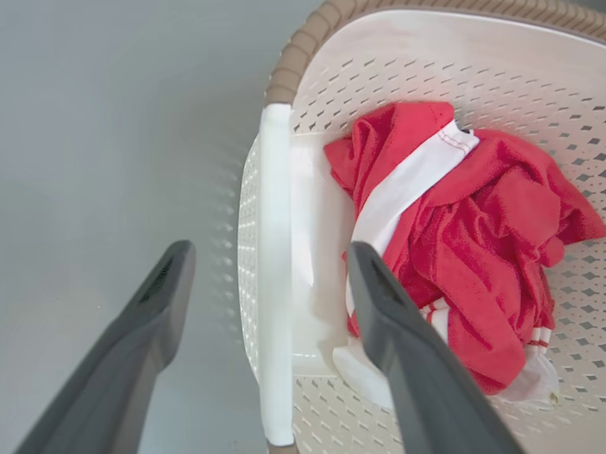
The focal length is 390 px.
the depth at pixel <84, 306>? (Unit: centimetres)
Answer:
24.3 cm.
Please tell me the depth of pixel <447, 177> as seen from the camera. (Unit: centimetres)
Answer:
24.5 cm.
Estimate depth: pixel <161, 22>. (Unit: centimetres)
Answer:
25.8 cm.
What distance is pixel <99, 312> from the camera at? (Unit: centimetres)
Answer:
24.4 cm.
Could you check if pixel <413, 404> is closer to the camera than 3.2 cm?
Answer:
No.
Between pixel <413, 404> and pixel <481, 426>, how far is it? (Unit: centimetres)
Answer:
1.1 cm.
